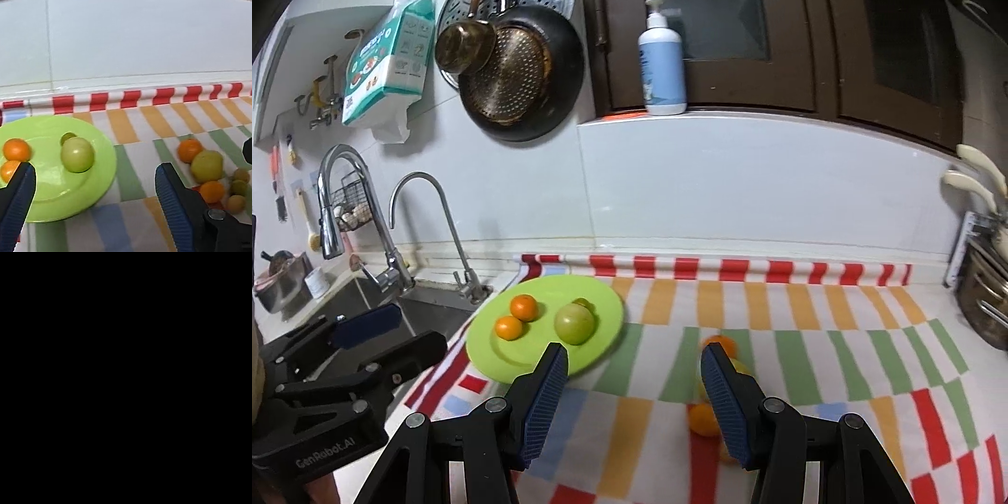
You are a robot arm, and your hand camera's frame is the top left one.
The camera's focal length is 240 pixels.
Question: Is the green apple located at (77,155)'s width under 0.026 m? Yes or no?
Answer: no

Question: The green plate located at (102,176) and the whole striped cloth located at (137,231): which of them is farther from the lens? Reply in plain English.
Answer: Looking at the green plate located at (102,176) and the whole striped cloth located at (137,231), the one further back is the green plate.

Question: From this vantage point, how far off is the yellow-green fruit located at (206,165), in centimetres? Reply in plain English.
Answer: The yellow-green fruit located at (206,165) is at a depth of 29.5 cm.

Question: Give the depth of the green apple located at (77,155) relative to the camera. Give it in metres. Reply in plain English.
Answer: Seen from the camera, the green apple located at (77,155) lies at a depth of 0.317 m.

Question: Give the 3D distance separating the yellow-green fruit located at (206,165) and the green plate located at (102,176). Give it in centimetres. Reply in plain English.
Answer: A straight line from the yellow-green fruit located at (206,165) to the green plate located at (102,176) would be 14.3 cm long.

